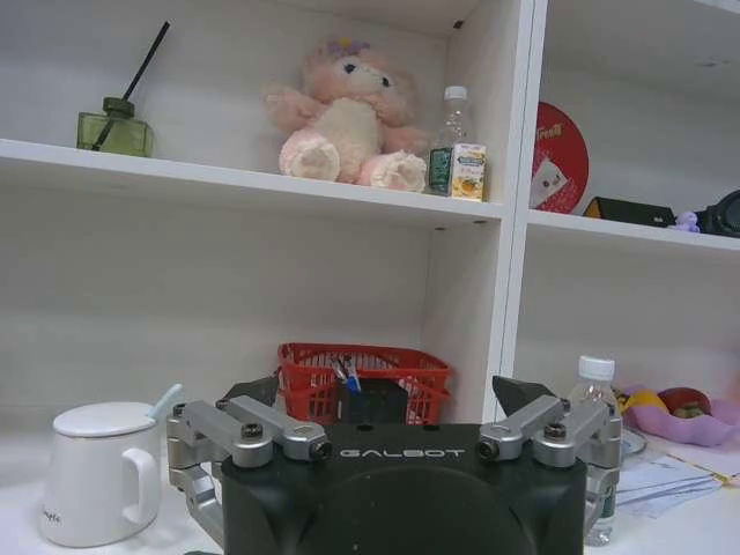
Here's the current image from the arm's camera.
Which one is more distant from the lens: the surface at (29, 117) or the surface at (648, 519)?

the surface at (29, 117)

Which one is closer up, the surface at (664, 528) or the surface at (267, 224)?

the surface at (664, 528)

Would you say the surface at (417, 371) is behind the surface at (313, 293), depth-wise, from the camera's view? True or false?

false

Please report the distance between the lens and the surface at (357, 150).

about 629 mm

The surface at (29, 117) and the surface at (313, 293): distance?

about 490 mm

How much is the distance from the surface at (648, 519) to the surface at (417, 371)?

about 303 mm

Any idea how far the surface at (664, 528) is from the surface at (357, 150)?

about 574 mm

